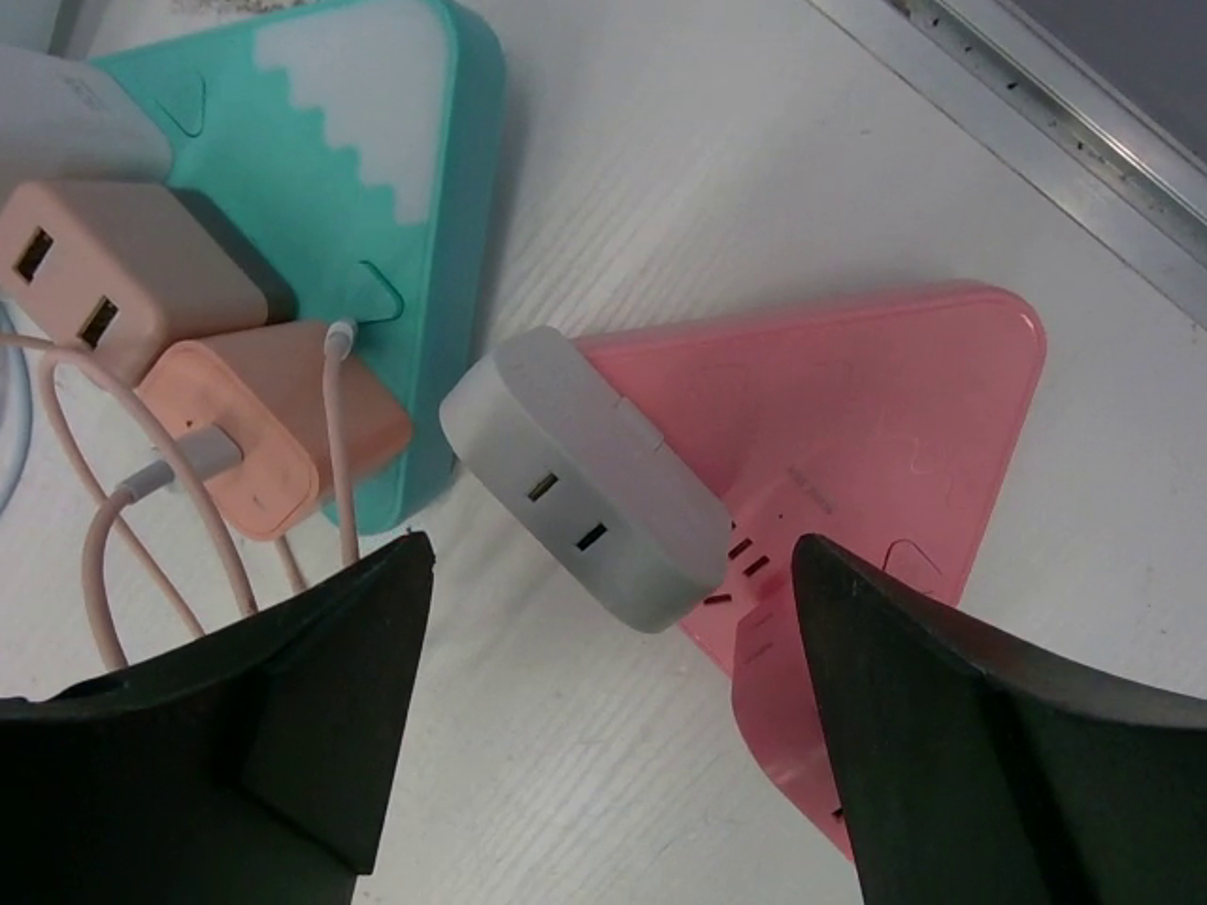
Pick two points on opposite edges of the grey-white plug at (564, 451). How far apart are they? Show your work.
Actual size ≈ 6.1 cm
Opposite edges: (477, 362), (705, 595)
Apparent size = √((705 − 477)² + (595 − 362)²) = 326 px
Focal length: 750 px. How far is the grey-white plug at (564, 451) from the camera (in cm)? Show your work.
Depth = focal length × actual size ÷ apparent size = 750 × 6.1 ÷ 326 = 14.0 cm
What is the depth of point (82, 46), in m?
0.21
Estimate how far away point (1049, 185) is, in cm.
20.7
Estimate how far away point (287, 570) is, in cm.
23.3
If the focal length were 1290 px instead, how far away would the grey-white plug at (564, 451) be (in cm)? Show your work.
Depth = focal length × actual size ÷ apparent size = 1290 × 6.1 ÷ 326 = 24.1 cm
